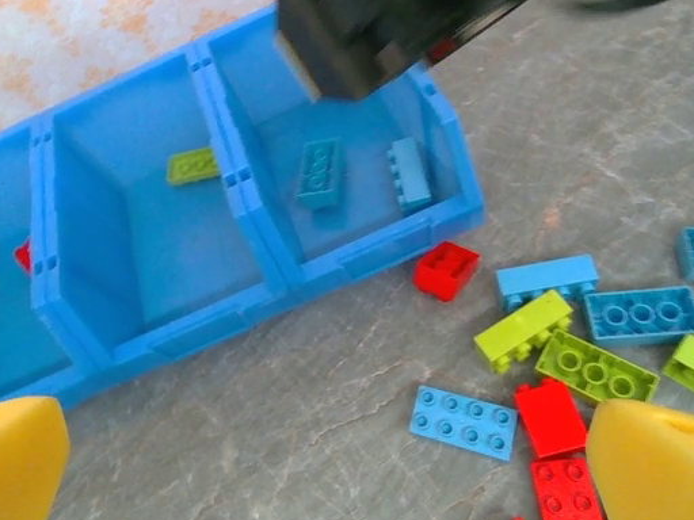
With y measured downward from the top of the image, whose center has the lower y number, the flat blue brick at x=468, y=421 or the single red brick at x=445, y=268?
The single red brick
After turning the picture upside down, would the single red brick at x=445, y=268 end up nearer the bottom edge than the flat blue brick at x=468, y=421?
Yes
